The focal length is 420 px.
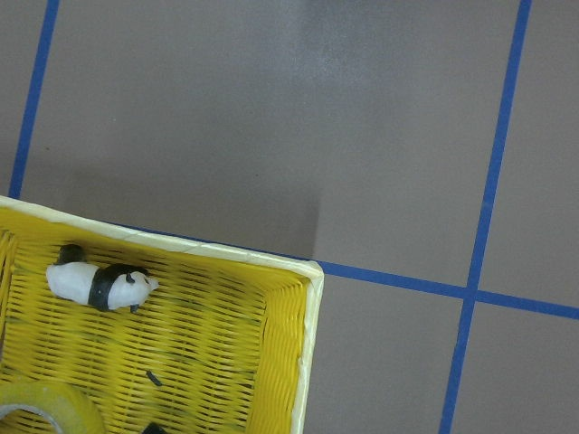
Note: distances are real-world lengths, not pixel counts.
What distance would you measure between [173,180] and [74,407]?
7.45 inches

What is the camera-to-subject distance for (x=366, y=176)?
0.360m

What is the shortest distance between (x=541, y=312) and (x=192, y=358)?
11.96 inches

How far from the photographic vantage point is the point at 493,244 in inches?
14.27

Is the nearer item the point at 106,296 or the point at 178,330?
the point at 106,296

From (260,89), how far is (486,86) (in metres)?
0.196

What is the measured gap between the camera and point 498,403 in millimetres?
363

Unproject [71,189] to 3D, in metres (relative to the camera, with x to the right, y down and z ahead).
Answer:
(-0.185, -0.022, 0.355)

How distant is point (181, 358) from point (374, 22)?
330 mm

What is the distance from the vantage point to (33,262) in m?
0.347

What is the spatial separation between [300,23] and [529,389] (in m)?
0.376

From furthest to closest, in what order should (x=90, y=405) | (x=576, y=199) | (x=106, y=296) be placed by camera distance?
(x=576, y=199) > (x=90, y=405) > (x=106, y=296)

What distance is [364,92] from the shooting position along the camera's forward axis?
36.0 cm

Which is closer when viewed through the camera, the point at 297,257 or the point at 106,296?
the point at 106,296

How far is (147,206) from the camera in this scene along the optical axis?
0.356m

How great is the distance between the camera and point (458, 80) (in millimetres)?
362

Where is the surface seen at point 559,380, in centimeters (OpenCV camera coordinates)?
(23.7, 14.5, 36.4)

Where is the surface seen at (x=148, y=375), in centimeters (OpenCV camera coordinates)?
(-11.7, 13.3, 34.6)

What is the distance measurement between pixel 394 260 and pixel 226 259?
154 mm

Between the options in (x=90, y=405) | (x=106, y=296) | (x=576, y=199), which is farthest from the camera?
(x=576, y=199)

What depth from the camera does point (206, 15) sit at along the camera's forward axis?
0.358 m

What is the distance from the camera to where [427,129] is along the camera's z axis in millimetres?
361
